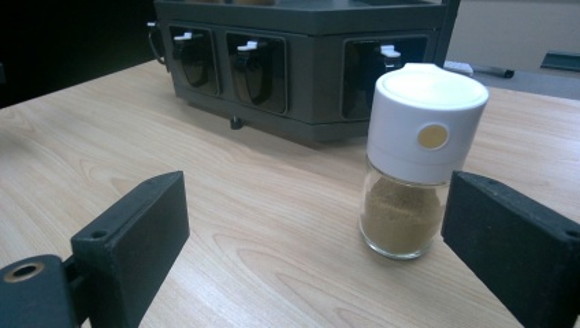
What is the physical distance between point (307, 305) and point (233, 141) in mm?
247

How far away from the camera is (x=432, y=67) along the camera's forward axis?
203 mm

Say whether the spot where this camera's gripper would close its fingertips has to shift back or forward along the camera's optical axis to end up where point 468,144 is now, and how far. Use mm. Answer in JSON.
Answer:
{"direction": "forward", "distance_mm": 62}

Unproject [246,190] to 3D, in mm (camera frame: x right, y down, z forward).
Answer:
(-45, 28, 315)

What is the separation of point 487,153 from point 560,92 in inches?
85.28

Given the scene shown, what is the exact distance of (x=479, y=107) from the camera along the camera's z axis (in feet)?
0.524

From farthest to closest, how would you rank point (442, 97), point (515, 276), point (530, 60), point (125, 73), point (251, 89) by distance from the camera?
point (530, 60) > point (125, 73) > point (251, 89) > point (442, 97) > point (515, 276)

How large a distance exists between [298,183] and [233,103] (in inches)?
6.29

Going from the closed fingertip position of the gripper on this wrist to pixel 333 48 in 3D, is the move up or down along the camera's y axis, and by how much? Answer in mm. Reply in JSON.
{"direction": "up", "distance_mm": 122}

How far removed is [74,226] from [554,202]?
45.6 centimetres

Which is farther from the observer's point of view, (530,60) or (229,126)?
(530,60)

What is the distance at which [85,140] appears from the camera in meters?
0.414

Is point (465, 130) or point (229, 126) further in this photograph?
point (229, 126)

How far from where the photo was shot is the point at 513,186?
11.96 inches

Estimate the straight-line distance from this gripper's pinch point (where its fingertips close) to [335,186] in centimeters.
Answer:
20.9

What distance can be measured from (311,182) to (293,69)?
4.86 inches

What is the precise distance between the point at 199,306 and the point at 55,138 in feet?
1.193

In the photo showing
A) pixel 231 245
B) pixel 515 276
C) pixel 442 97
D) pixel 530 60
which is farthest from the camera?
pixel 530 60

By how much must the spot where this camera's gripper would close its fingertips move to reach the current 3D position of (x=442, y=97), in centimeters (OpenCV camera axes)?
(7.6, -4.4, 5.3)

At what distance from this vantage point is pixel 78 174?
0.347 metres

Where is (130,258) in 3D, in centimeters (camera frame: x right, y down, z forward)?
(-3.6, 2.1, 6.6)

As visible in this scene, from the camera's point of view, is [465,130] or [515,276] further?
[465,130]

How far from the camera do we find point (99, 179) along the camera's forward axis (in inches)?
13.25

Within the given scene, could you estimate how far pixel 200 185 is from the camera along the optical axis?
32.4 centimetres

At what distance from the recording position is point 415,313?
0.661 feet

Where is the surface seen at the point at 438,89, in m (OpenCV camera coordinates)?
(0.087, -0.044, 0.173)

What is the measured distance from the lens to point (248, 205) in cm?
29.7
